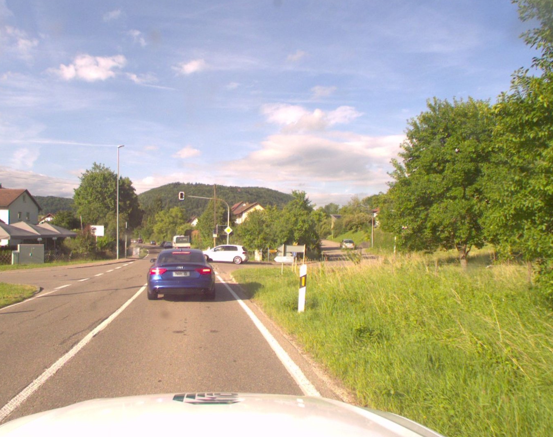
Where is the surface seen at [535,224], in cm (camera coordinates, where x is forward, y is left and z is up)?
(655, -360, -12)

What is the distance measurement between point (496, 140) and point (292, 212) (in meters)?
30.7

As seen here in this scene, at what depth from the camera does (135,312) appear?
8.27m

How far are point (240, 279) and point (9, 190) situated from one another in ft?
177

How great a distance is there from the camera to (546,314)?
326 inches

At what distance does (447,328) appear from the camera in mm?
6254

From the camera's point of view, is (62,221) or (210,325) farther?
(62,221)

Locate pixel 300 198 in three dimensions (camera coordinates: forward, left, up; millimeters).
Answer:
(37723, -1776, 1738)

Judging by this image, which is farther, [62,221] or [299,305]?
[62,221]

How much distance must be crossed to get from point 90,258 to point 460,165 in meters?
29.7

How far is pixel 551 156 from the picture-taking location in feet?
18.9

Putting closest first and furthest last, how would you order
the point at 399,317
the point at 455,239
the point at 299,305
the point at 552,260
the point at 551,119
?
1. the point at 552,260
2. the point at 551,119
3. the point at 399,317
4. the point at 299,305
5. the point at 455,239

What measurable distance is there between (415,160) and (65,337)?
18761 mm

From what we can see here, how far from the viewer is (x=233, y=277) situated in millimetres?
16518

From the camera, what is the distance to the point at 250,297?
11.1m

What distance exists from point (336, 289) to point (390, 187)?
11478mm

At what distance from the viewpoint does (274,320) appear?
759 centimetres

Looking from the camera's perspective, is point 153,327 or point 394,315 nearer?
point 153,327

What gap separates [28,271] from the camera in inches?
925

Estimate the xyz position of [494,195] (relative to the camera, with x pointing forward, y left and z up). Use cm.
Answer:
(661, -308, 30)

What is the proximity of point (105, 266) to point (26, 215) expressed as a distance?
123 ft

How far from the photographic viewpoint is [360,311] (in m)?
7.40

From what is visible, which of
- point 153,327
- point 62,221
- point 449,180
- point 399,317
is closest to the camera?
point 153,327
